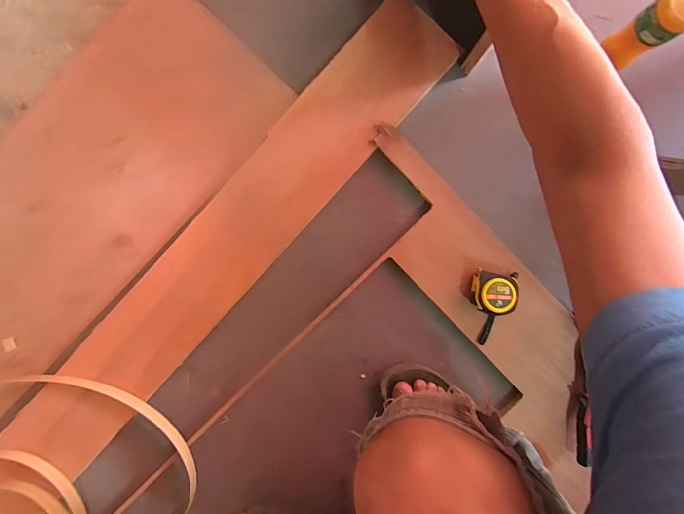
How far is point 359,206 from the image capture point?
595mm

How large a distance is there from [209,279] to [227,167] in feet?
0.601

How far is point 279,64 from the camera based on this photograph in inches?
23.20

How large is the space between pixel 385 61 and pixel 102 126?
0.464m

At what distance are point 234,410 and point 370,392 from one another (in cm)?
23.0

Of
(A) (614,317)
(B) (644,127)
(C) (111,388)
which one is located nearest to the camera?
(A) (614,317)

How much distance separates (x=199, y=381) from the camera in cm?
60.6

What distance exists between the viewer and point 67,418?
58.9cm

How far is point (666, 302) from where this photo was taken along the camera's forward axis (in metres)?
0.190

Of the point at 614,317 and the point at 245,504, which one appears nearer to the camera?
the point at 614,317

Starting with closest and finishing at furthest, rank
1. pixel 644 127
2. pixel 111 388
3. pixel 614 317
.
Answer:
pixel 614 317, pixel 644 127, pixel 111 388

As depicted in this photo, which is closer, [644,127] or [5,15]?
[644,127]

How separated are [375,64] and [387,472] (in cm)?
54.0

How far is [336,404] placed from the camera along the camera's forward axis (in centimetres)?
62.3

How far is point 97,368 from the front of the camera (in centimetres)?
58.2

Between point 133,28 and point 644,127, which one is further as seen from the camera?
point 133,28

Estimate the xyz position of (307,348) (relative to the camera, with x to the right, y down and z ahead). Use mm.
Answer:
(-56, 149, 600)

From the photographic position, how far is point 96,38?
608 mm

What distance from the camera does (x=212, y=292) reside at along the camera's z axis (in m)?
0.590

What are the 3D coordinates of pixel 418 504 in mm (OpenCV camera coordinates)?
(40, 130, 194)

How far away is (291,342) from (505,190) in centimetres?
42.7

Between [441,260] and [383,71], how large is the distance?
301mm

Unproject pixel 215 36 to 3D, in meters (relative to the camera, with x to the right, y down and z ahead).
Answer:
(-0.199, -0.347, 0.585)
